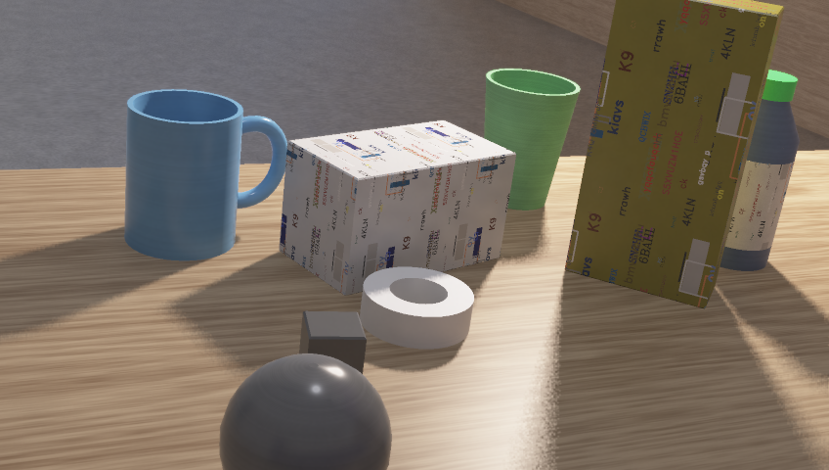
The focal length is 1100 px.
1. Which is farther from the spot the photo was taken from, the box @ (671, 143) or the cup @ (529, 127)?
the cup
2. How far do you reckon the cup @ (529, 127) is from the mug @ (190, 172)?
24.7 centimeters
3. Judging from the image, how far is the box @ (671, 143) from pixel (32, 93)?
260.0 centimeters
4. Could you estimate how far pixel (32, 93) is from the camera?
294.1 centimeters
